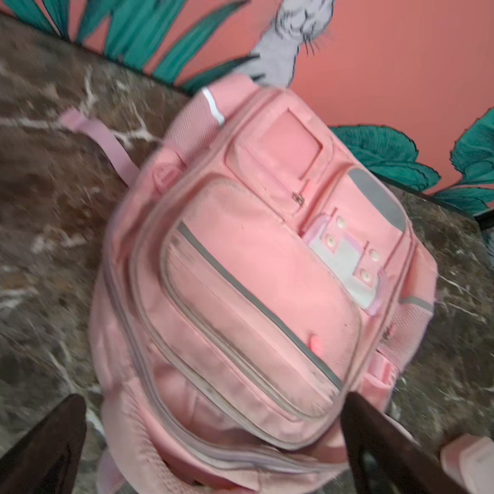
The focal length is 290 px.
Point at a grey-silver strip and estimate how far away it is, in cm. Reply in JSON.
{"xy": [183, 228], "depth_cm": 25.6}
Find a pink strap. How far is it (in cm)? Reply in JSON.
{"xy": [73, 119], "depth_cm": 30.4}
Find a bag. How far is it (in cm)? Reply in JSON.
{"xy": [262, 307], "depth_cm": 26.1}
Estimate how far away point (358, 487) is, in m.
0.085
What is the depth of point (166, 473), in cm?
19.5
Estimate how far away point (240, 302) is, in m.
0.255
